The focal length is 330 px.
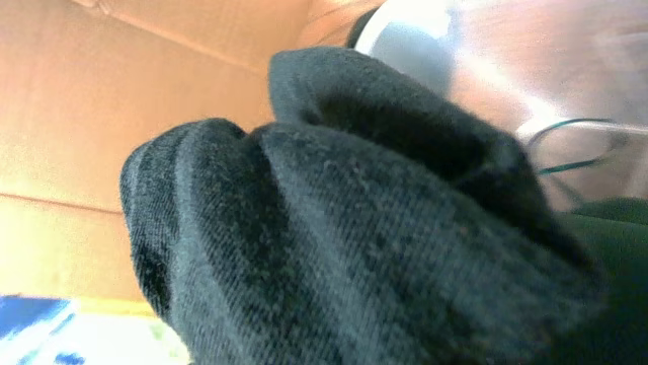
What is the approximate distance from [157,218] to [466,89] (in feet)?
0.91

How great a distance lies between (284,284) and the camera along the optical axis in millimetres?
62

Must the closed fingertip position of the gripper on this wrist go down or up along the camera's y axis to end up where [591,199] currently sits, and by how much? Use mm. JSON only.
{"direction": "up", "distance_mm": 25}

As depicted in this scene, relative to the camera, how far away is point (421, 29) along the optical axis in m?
0.33

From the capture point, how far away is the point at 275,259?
6.5 centimetres

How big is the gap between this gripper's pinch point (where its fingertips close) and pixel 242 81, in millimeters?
726

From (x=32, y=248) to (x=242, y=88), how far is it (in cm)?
56.5

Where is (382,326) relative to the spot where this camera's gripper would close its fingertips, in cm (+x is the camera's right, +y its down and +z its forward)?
(1.0, -1.1, -4.1)

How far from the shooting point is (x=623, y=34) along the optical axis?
190mm

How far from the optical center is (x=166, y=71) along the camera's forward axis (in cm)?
69.0

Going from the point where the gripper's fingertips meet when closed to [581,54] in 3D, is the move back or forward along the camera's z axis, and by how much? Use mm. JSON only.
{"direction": "forward", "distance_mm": 112}

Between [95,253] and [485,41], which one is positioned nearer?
[485,41]

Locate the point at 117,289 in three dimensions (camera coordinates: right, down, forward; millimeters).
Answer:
(-486, 259, 780)

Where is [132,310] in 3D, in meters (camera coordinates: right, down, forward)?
(-0.469, 0.321, 0.808)

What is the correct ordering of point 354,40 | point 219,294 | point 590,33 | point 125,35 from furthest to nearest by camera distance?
point 125,35 → point 354,40 → point 590,33 → point 219,294

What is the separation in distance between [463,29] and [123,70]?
649mm

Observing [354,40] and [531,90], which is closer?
[531,90]

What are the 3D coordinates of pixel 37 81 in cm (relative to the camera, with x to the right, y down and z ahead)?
(-53.8, -18.9, 61.8)

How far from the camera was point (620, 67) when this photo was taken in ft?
0.61

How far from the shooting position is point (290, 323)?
0.189ft

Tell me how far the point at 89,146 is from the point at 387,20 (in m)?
0.65

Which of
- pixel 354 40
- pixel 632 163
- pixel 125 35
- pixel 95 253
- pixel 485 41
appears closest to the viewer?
pixel 632 163

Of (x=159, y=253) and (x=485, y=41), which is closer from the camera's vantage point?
(x=159, y=253)

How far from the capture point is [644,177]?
15.9 centimetres

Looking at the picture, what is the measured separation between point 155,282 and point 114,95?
73.4cm

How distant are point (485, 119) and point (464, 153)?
216 millimetres

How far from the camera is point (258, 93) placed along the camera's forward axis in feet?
2.51
